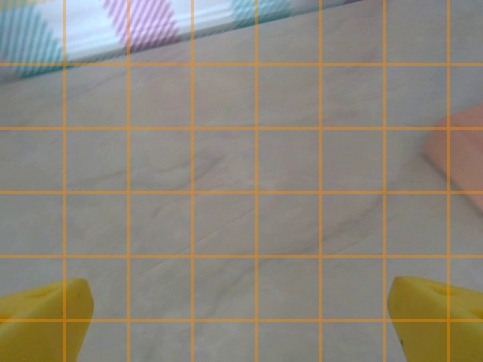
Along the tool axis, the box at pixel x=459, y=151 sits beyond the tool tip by 0.148 m.
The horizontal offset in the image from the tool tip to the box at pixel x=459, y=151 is 0.173 m right.
